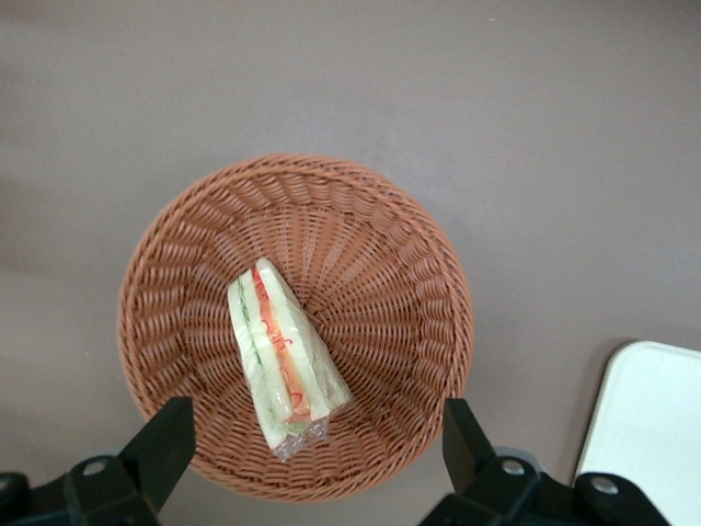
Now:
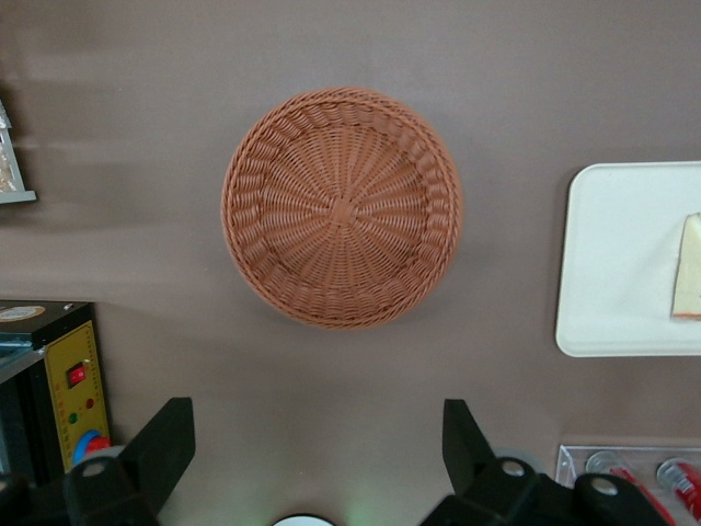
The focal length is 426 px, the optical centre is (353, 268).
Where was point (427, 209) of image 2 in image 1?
[418, 349]
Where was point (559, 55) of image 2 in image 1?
[626, 193]
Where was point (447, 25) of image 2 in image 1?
[495, 119]
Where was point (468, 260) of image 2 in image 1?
hidden
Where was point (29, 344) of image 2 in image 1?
out of view
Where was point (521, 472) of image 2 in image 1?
on the gripper
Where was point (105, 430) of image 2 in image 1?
out of view
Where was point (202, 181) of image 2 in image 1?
[116, 233]
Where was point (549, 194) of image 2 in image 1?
[580, 364]
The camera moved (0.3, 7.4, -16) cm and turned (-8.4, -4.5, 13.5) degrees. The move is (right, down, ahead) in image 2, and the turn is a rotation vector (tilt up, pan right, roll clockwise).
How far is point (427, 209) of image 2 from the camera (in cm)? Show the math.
Same point in image 1: (418, 349)
Lens distortion: small
Corrected for the turn = (418, 349) rotated by (8.4, 4.5, -13.5) degrees = (461, 266)
Shift in y = 266 - 209 = 57 px
Pixels from centre = 266 - 268 = -2 px
Depth = (focal length * move down - pixels from centre * move ahead) / shift = (426 * 7.4 - (-2) * (-16)) / 57 = (3152.4 - 32) / 57 = 3120.4 / 57 = 54.7 cm
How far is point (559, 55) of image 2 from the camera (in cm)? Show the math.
Same point in image 1: (626, 193)
Lens distortion: small
Corrected for the turn = (626, 193) rotated by (8.4, 4.5, -13.5) degrees = (655, 47)
Shift in x = 655 - 559 = 96 px
Pixels from centre = 655 - 353 = 302 px
Depth = (focal length * move right - pixels from centre * move ahead) / shift = (426 * 0.3 - 302 * (-16)) / 96 = (127.8 - (-4832)) / 96 = 4959.8 / 96 = 51.7 cm
